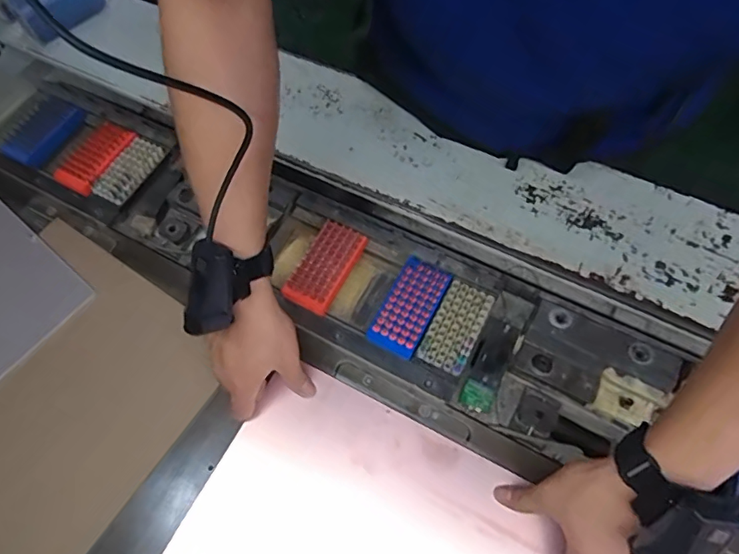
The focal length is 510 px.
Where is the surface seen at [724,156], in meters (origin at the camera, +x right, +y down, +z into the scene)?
(1.078, -0.370, 1.661)

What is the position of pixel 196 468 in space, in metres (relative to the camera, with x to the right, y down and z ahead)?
(-0.176, 0.194, 0.510)

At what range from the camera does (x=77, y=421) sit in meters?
0.534

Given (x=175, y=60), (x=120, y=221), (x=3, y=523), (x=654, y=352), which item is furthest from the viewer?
(x=120, y=221)

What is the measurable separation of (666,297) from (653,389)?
0.097 m

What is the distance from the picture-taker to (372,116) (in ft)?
2.156

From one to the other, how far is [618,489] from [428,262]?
0.295m

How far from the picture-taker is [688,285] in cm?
55.5

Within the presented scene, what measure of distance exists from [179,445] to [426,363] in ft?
0.894

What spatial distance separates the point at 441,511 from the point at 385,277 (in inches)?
10.64

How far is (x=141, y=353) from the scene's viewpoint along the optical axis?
576 mm

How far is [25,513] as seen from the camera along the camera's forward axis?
48.5 cm

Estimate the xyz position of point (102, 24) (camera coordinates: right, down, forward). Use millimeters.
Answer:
(-410, -389, 745)

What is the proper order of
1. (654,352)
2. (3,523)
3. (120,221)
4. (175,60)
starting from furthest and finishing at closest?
(120,221) > (654,352) > (3,523) > (175,60)

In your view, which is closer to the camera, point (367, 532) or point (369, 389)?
point (367, 532)

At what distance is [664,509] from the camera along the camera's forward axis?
351 mm

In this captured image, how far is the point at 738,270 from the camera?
1.851 feet

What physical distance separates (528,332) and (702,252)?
196 millimetres

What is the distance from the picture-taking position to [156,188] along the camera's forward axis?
0.676 meters

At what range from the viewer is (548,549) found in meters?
0.486

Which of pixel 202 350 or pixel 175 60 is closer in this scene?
pixel 175 60

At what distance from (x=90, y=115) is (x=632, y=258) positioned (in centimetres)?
73.9
